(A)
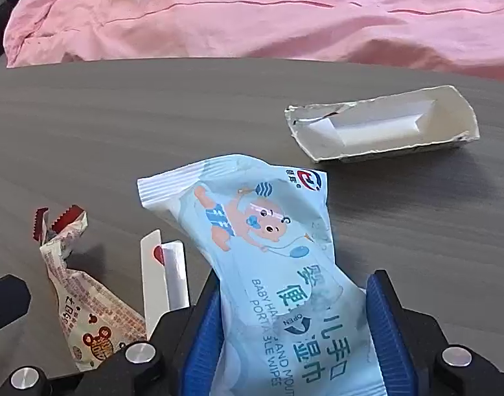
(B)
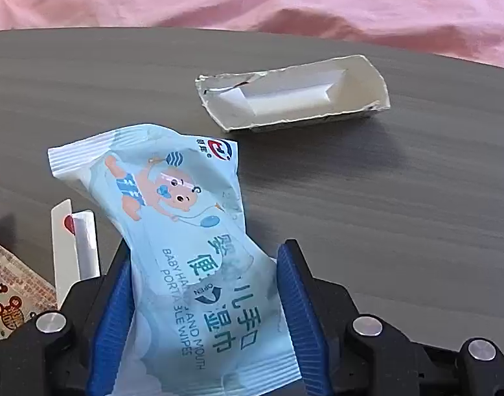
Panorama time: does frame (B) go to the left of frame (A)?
No.
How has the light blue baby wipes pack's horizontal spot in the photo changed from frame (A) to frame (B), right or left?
Left.
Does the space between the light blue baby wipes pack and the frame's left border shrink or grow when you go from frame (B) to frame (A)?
Grow.
